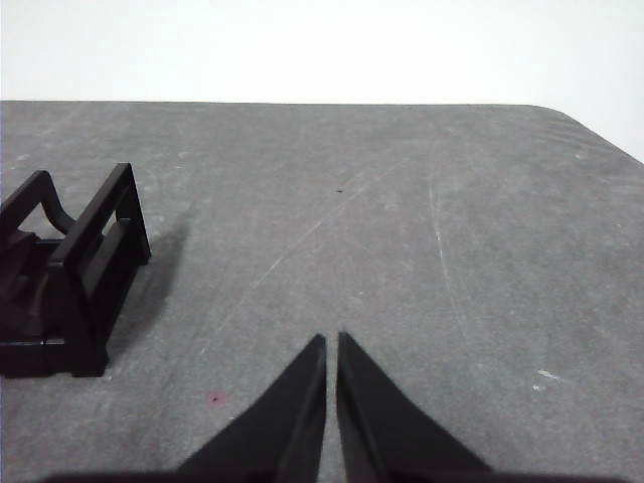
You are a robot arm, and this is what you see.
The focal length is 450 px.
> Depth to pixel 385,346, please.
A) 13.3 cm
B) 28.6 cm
B
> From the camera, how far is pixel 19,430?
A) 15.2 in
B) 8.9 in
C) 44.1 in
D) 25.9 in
B
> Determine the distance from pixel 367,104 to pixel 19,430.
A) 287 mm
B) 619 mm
B
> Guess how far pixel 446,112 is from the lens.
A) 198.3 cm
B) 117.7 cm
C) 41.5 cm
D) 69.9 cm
D
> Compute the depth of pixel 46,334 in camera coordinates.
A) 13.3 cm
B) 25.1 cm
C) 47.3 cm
B
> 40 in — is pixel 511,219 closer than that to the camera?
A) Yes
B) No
A
